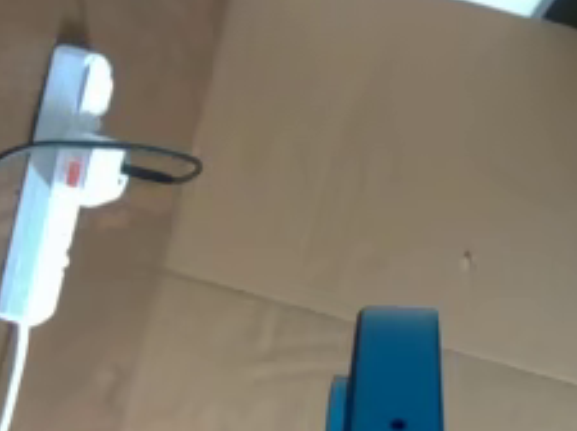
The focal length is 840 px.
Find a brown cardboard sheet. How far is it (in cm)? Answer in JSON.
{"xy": [521, 175], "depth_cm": 100.4}
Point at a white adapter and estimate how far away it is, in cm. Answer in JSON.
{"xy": [73, 175], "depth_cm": 59.3}
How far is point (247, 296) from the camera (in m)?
1.046
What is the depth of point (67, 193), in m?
0.594
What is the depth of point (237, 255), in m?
1.043
